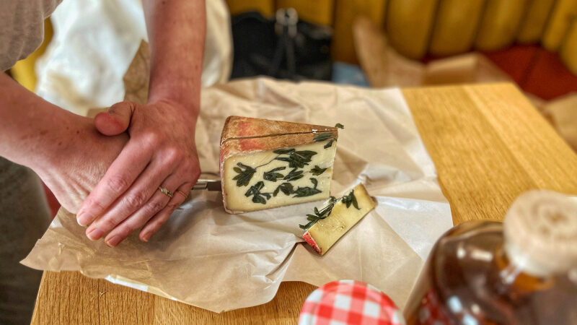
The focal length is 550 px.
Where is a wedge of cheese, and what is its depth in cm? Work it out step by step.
Pixel: (275, 162)
Opposite edges: (221, 170), (334, 155)
Apparent span = √((334 − 221)² + (170 − 155)²) = 114 px
Physical span ≈ 12.3 cm
Depth = focal length × physical span ÷ apparent span = 550 × 12.3 ÷ 114 = 59.3 cm
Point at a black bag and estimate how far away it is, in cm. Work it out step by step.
Pixel: (280, 47)
Opposite edges: (233, 40), (329, 54)
Apparent span = √((329 − 233)² + (54 − 40)²) = 97 px
Physical span ≈ 22.2 cm
Depth = focal length × physical span ÷ apparent span = 550 × 22.2 ÷ 97 = 125.9 cm
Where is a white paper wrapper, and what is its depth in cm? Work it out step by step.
Pixel: (273, 235)
Opposite edges: (25, 263), (432, 165)
Apparent span = √((432 − 25)² + (263 − 165)²) = 419 px
Physical span ≈ 43.6 cm
Depth = focal length × physical span ÷ apparent span = 550 × 43.6 ÷ 419 = 57.2 cm
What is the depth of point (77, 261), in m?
0.52
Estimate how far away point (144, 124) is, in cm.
55.8
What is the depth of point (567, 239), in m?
0.35
